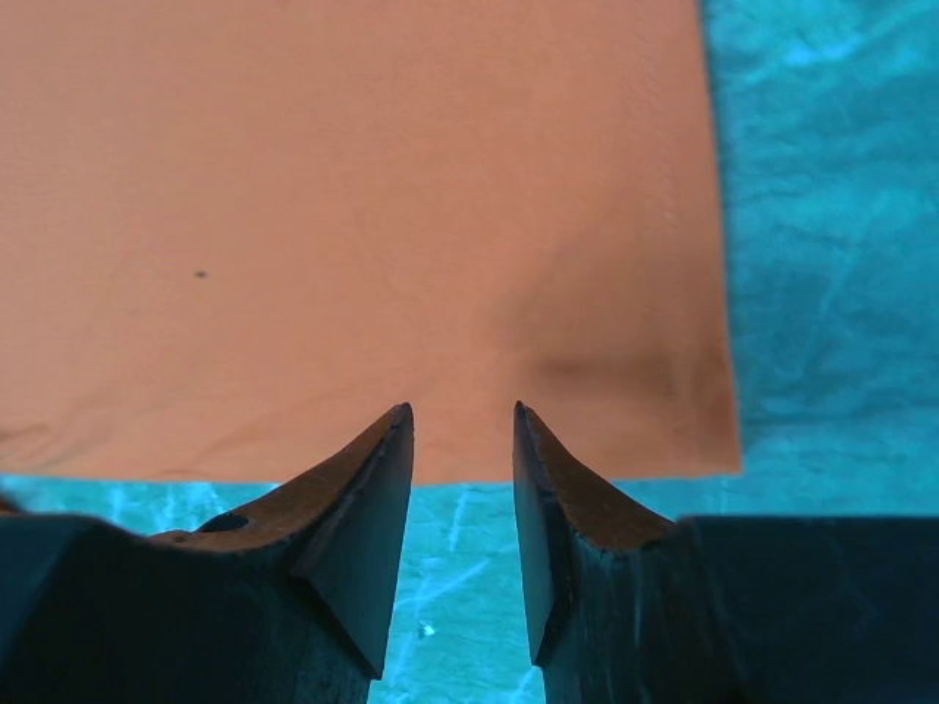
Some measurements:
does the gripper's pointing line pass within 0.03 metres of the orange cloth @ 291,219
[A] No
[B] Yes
A

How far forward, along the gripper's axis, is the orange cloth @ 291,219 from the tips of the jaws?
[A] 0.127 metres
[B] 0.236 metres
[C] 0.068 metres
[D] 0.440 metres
C

